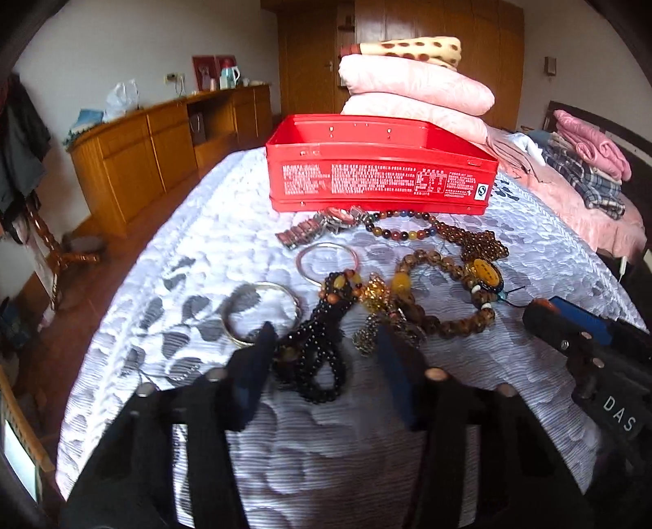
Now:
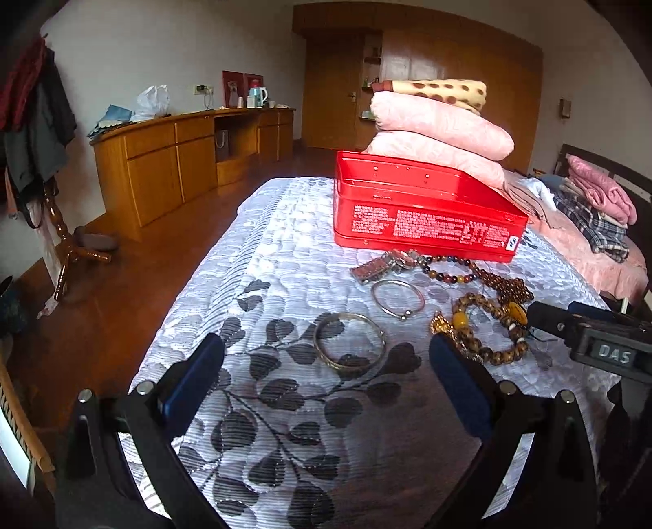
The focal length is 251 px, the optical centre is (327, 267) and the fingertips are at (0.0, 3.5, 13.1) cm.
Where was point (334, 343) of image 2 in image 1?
[246, 317]
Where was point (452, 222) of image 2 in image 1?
[401, 171]
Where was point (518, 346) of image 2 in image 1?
[480, 315]
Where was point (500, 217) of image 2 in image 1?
[461, 161]
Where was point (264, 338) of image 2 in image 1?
[180, 316]
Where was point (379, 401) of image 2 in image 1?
[280, 384]
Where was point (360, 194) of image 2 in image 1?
[286, 153]
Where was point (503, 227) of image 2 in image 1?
[467, 174]
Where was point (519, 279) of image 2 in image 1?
[490, 232]
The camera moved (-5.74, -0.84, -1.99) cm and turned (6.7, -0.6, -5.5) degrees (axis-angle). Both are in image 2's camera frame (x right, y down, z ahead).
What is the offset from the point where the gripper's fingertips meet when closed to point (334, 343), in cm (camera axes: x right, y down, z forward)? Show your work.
Same point in image 1: (246, 317)
Lens distortion: small
Corrected for the turn = (246, 317) rotated by (-6.7, 0.6, 5.5) degrees = (241, 340)
Parallax in x = 241 - 334 = -93 px
Pixels from centre = 241 - 327 = -86 px
Depth = (focal length × move right - pixels from centre × move ahead) / parallax = (251 × (-5.74) - (-86) × (-1.99)) / (-93) = (-1440.74 - 171.14) / (-93) = -1611.88 / (-93) = 17.3 cm
Right of the camera ≈ 0.5 cm
Down from the camera ≈ 5.4 cm
Offset = (right, down, depth) - fingertips = (0.5, 5.4, 17.3) - (0.0, 3.5, 13.1) = (0.5, 1.9, 4.2) cm
Between the fingers? no
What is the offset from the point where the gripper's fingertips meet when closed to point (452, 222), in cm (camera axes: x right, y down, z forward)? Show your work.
Same point in image 1: (401, 171)
Lens distortion: too large to triangulate
Depth by eye ≈ 24.3 cm
Right of the camera ≈ 13.5 cm
Down from the camera ≈ -4.8 cm
Offset = (right, down, depth) - fingertips = (13.5, -4.8, 24.3) - (0.0, 3.5, 13.1) = (13.5, -8.3, 11.2) cm
Between the fingers? no
